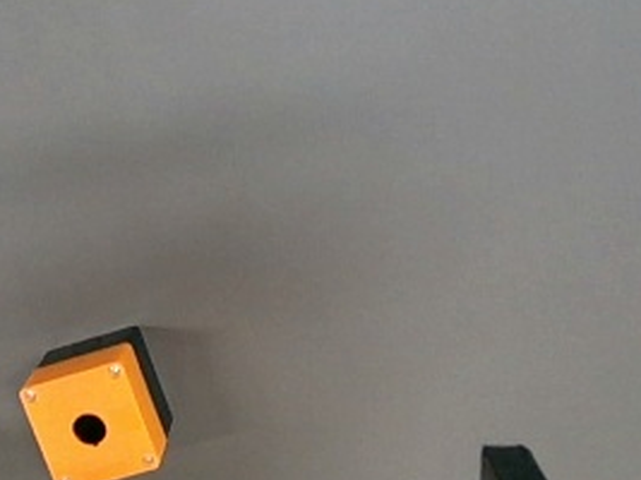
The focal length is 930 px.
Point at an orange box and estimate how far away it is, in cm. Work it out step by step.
Position in the image: (97, 406)
Endpoints: (34, 433), (161, 391)
Apparent size = sqrt((161 - 34)**2 + (433 - 391)**2) = 134 px
Real size ~ 8.6 cm
Distance from the camera = focal length * real size / apparent size = 930 * 8.6 / 134 = 59.7 cm
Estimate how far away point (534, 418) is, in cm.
64.4
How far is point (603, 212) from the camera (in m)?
0.617
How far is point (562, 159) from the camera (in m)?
0.612
